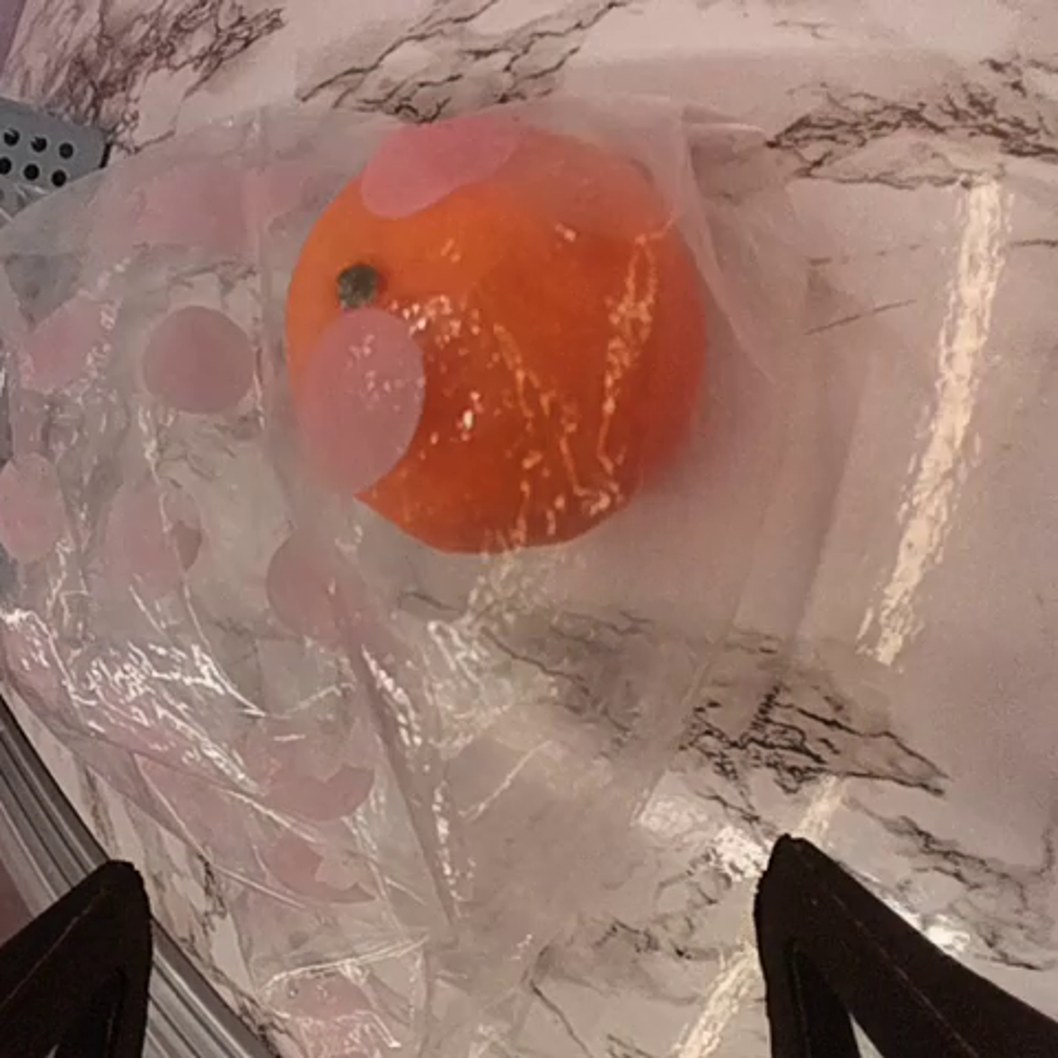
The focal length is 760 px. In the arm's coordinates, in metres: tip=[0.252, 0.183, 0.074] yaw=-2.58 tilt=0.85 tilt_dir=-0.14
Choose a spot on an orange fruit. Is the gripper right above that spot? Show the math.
Orange fruit: at (525, 252)
Going straight down, the gripper lands at: (667, 785)
Offset right in the picture: about 0.009 m, after correcting for the viewing angle (in raw pixels, the point is left of the landing spot)
Offset up in the picture: about 0.089 m
Picture right, in the arm's axes = (cos(yaw), sin(yaw)) = (cos(-2.58), sin(-2.58)) = (-0.846, -0.533)
Picture up, in the arm's axes = (-sin(yaw), cos(yaw)) = (0.533, -0.846)
Move = offset right * picture right + offset up * picture up = 0.009 * (-0.846, -0.533) + 0.089 * (0.533, -0.846) = (0.040, -0.080) m
Goal = tip + move = (0.252, 0.183) + (0.040, -0.080) = (0.292, 0.103) m
Length of the move = sqrt(0.040^2 + (-0.080)^2) = 0.089 m
Lined up (within 0.02 m)? 0.089 >= 0.02, so no
